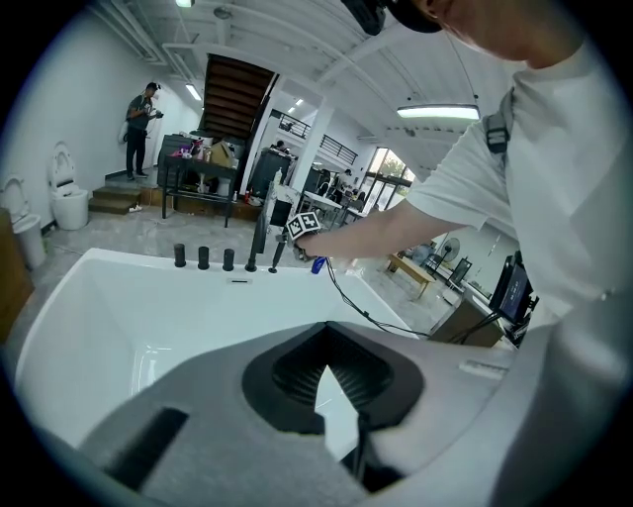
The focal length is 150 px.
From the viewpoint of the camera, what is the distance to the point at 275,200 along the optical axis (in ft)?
7.189

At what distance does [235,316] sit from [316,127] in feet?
9.815

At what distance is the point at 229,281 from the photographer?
554mm

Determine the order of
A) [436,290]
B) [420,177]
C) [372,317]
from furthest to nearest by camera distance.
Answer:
[420,177]
[436,290]
[372,317]

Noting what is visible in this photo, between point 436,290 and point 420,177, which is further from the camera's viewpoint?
point 420,177

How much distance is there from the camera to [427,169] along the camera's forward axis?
366.9 centimetres

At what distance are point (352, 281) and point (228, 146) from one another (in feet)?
11.865

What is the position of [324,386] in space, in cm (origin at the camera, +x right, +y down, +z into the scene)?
(1.0, 38.3, 33.7)

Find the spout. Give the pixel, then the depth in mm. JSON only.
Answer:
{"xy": [260, 233], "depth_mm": 435}

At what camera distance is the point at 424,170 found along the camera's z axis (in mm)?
3781

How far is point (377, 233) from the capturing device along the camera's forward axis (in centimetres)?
33.4

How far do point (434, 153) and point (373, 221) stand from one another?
4.088 m

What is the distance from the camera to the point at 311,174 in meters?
2.934

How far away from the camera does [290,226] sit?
19.32 inches

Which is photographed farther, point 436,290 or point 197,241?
point 436,290

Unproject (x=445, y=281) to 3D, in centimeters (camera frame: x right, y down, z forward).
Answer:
(432.0, 106.4, 427.9)

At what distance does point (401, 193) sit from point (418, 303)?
4.491 m

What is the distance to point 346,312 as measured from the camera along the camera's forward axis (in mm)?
668
